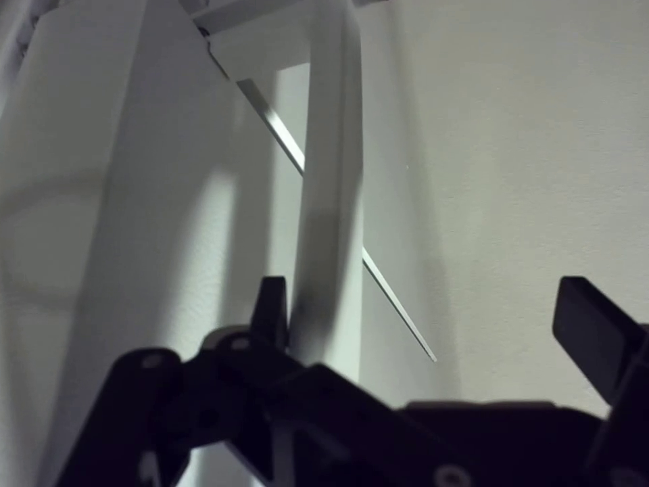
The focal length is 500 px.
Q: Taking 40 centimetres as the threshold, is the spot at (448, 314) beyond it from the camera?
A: yes
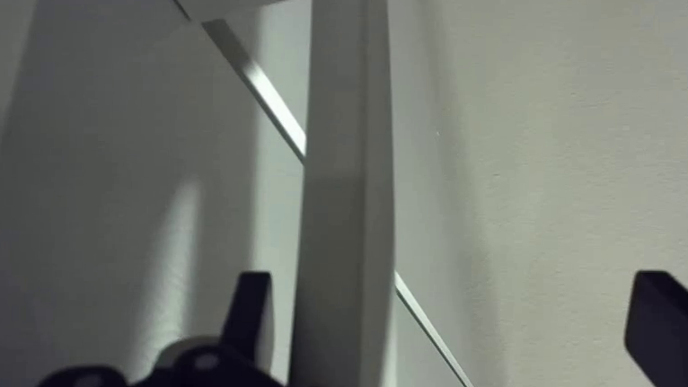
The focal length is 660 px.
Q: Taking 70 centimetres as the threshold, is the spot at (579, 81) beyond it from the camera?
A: yes
